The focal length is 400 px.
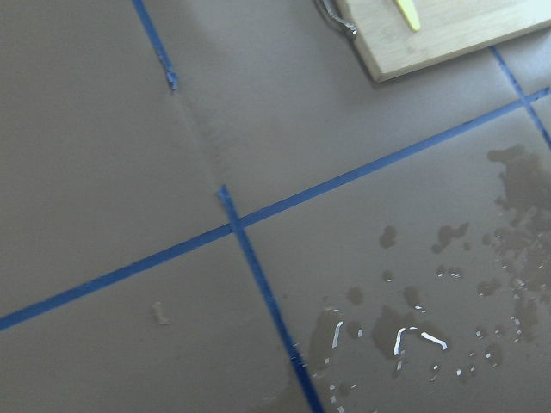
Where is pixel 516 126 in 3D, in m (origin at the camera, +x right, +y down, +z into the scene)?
(0.298, -0.101, 0.494)

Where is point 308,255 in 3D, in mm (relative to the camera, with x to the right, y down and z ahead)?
(31, 44, 383)

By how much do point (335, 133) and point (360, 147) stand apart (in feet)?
0.10

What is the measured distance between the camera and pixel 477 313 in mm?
411

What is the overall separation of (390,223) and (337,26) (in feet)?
0.76

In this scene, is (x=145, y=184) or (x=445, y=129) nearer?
(x=145, y=184)

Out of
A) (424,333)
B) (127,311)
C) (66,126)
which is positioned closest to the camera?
(127,311)

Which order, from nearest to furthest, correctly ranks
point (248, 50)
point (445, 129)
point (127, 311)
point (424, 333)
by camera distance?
point (127, 311), point (424, 333), point (248, 50), point (445, 129)

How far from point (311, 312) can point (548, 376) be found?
26.5 centimetres

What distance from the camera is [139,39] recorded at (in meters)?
0.40

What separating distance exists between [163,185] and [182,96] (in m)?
0.09

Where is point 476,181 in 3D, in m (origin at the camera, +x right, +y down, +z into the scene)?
(0.229, -0.031, 0.456)

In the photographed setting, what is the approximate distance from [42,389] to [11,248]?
0.11 meters

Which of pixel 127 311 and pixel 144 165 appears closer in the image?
pixel 127 311

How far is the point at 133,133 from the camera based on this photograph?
1.223ft

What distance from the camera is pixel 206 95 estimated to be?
1.318ft

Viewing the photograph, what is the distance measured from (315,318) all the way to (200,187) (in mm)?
162

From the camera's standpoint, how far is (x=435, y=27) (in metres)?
0.48

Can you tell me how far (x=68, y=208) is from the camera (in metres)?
0.34

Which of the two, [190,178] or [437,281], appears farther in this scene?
[437,281]

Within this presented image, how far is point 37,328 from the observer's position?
0.31 metres

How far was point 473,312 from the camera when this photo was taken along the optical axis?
1.343 feet

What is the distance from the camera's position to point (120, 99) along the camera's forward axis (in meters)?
0.38
